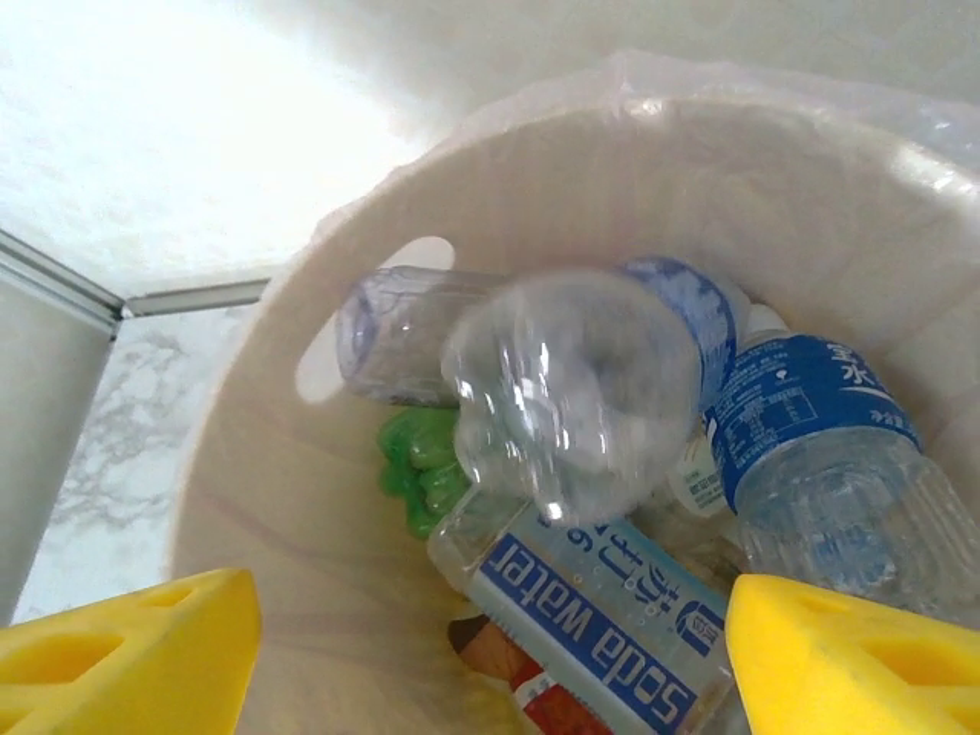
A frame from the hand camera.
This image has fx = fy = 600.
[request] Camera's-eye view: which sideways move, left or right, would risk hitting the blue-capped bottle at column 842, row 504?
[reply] right
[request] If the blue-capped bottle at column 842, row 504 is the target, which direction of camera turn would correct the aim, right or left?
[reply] right
